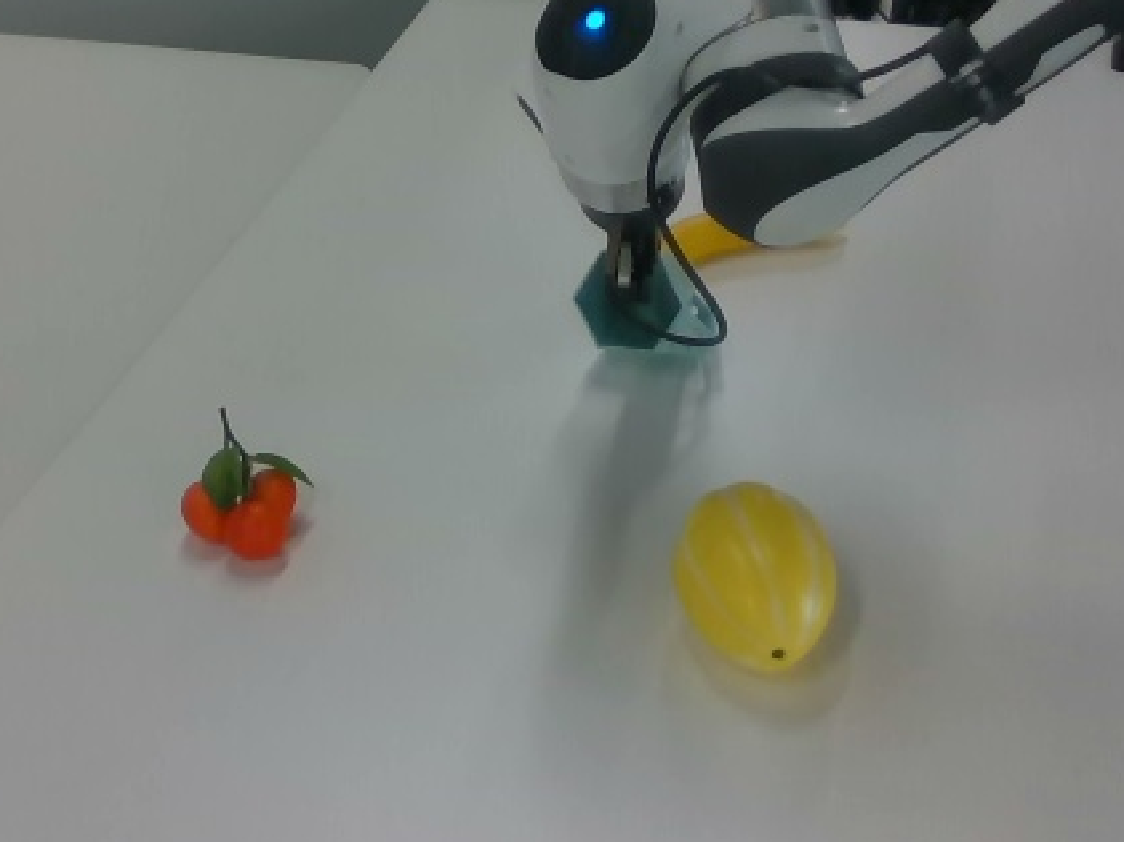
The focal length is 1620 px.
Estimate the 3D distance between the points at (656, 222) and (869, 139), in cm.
23.6
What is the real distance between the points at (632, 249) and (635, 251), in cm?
0.4
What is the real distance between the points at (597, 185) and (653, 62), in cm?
12.8
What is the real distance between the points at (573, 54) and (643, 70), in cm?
4.0
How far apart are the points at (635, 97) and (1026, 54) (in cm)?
20.6
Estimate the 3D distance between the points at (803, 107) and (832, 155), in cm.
3.3
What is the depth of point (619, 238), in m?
1.127
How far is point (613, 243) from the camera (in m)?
1.138
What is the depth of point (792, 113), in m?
0.904
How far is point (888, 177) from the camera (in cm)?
91.1
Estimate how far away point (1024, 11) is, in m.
0.843
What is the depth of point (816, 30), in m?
0.925
